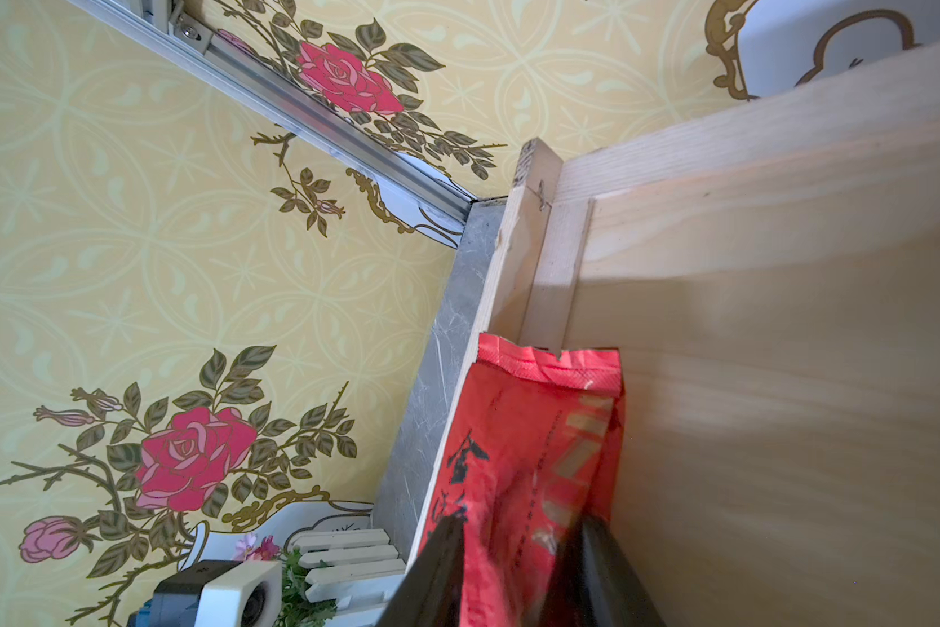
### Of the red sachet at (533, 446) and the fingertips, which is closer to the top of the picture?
The red sachet at (533, 446).

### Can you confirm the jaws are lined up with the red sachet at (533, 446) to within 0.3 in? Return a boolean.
False

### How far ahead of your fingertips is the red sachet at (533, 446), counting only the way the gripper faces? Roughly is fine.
1 cm.

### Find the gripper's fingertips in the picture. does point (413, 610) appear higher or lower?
Lower.

